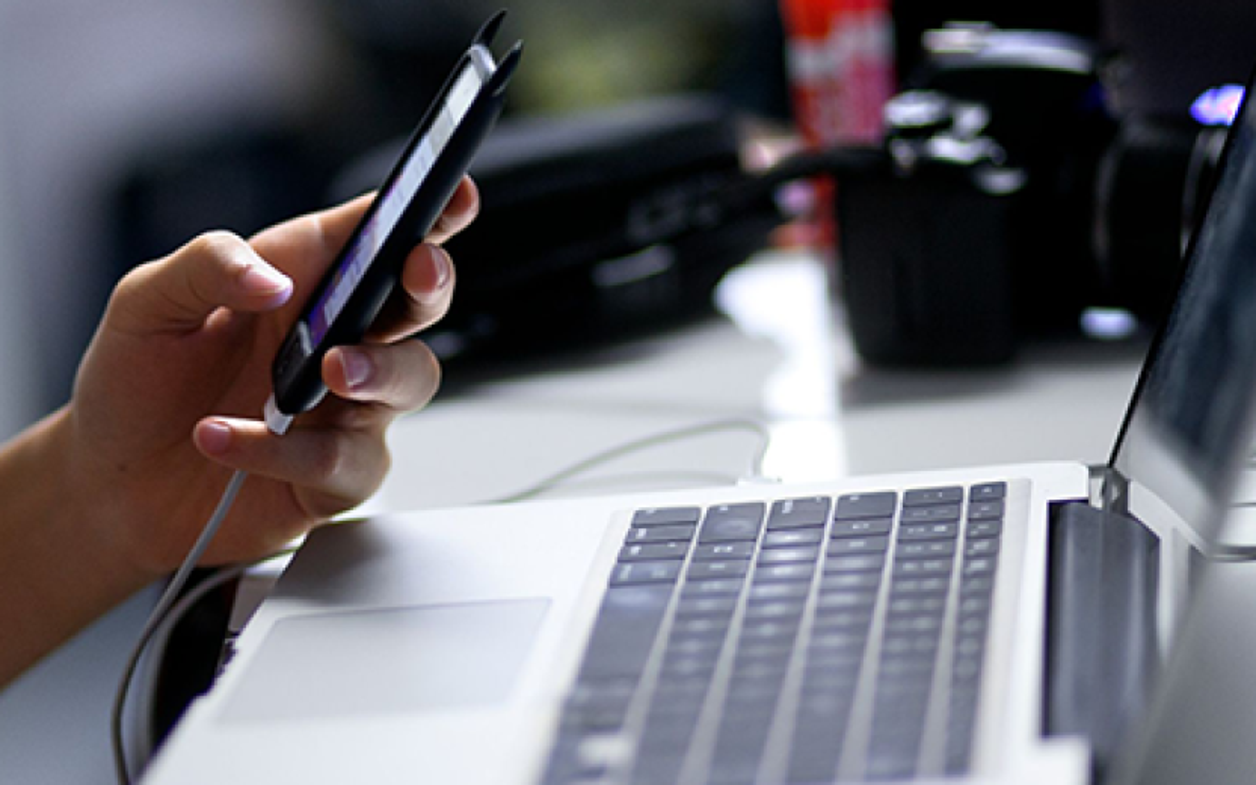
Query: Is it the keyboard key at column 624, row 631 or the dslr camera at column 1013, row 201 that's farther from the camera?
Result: The dslr camera is the farther one.
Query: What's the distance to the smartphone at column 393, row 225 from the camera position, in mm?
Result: The smartphone at column 393, row 225 sits about 643 mm away.
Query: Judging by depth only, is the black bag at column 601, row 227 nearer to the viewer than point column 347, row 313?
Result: no
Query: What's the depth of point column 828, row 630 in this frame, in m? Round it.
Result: It's roughly 0.56 m from the lens.
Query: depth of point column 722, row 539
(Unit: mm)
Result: I'd estimate 617 mm.
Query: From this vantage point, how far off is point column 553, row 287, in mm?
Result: It's 975 mm away.
